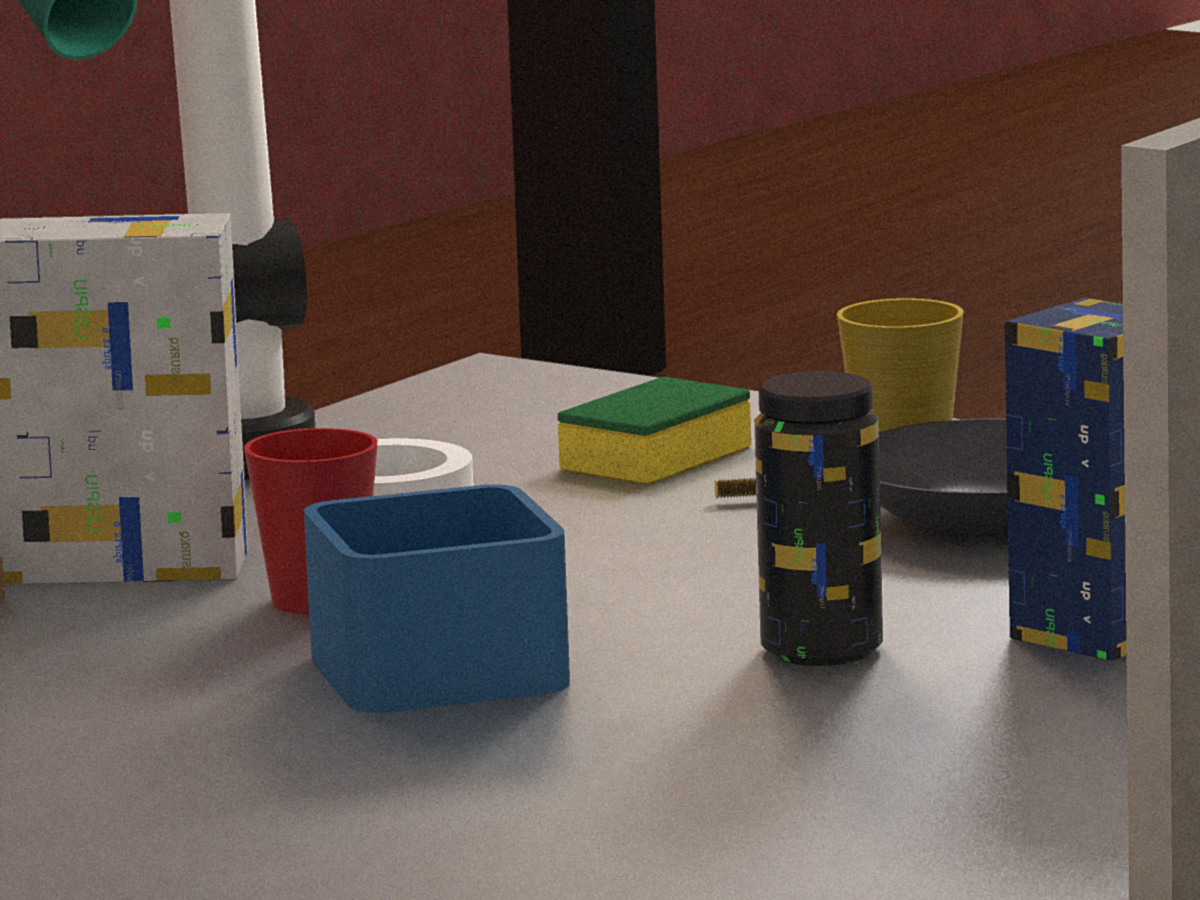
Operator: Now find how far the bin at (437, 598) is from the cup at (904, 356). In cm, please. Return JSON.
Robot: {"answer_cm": 50}
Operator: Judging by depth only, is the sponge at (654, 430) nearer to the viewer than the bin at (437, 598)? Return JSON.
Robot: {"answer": false}
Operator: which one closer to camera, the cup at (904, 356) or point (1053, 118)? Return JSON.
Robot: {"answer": "cup at (904, 356)"}
